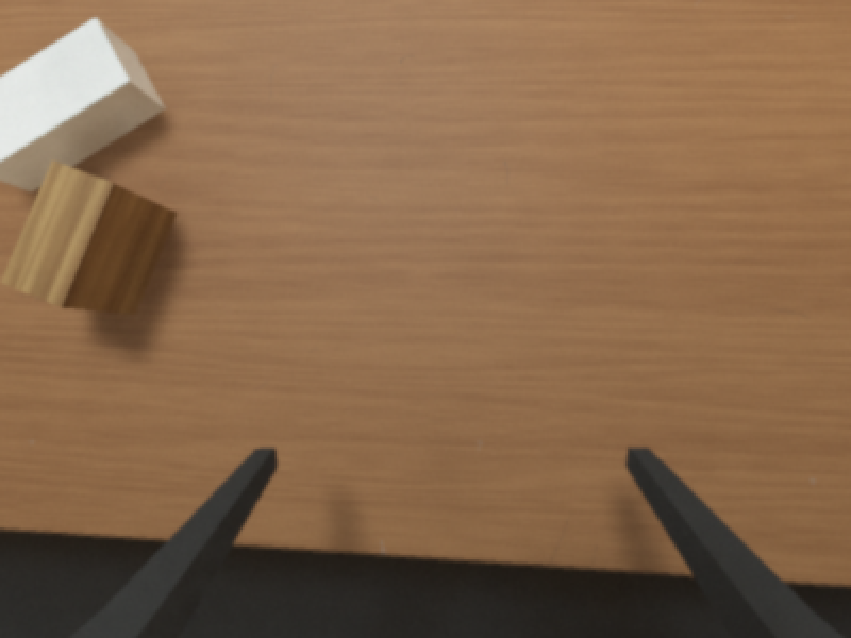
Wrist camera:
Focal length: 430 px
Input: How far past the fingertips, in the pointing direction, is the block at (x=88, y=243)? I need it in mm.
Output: 37 millimeters
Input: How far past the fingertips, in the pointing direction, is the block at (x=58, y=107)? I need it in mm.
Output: 70 millimeters
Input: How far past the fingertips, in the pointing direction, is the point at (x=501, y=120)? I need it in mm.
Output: 81 millimeters
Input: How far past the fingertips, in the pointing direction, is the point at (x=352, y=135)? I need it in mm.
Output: 83 millimeters
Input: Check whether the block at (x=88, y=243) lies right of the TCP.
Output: No
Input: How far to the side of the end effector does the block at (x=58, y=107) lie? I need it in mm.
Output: Left: 153 millimeters
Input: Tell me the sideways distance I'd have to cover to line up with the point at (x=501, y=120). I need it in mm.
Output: Right: 20 millimeters
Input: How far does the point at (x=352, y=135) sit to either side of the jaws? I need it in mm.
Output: Left: 41 millimeters
